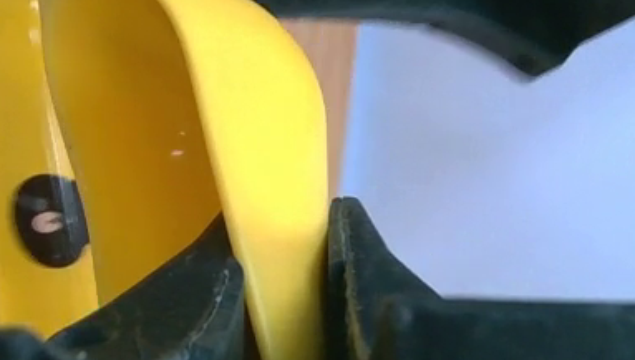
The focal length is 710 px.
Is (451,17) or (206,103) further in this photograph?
(451,17)

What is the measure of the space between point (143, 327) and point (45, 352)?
43 mm

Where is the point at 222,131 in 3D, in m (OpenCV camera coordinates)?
(-0.014, -0.007, 0.107)

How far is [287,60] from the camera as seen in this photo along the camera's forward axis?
0.409ft

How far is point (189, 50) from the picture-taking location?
113mm

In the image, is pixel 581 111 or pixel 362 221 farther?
pixel 581 111

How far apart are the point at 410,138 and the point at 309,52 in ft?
0.477

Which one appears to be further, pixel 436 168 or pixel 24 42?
pixel 436 168

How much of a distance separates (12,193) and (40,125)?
0.129 feet

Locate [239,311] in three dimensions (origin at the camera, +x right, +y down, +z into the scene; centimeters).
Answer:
(-1.0, 1.6, 9.3)

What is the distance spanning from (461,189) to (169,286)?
2.112 feet

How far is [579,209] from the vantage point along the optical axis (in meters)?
0.668

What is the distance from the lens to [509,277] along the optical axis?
0.684 metres

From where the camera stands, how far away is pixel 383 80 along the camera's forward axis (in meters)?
0.775

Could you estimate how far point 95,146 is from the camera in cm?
15.2

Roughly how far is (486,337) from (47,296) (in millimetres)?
395

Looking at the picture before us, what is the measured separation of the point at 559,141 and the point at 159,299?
2.129 ft

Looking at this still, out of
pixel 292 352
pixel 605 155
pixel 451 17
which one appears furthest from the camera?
pixel 605 155

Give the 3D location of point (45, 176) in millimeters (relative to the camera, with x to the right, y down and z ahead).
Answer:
(-145, -2, 382)

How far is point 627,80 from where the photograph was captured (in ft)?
2.194

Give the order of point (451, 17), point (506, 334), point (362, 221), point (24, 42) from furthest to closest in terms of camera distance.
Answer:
point (24, 42) → point (451, 17) → point (362, 221) → point (506, 334)

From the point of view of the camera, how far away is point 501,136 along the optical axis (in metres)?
0.710

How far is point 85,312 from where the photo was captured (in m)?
0.402
